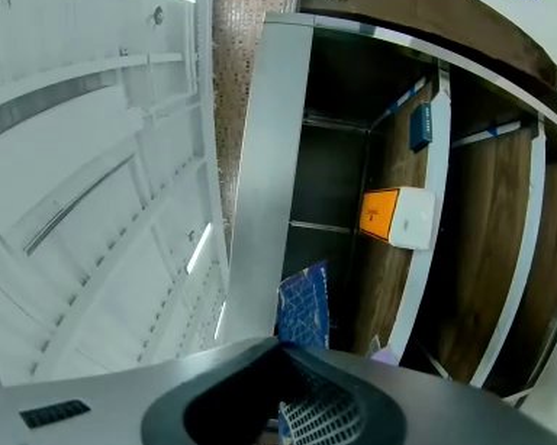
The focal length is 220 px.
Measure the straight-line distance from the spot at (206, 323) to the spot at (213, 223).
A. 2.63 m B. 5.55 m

A

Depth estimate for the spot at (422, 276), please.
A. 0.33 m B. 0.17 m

A

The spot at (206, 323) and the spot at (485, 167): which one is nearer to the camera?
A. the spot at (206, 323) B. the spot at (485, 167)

B

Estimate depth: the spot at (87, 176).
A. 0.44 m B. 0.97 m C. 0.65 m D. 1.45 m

D

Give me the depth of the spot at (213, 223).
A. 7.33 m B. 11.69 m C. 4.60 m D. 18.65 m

C

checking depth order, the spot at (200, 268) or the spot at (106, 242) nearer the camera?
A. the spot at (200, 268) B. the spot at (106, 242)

B

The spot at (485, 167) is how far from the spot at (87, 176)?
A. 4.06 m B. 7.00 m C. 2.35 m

C

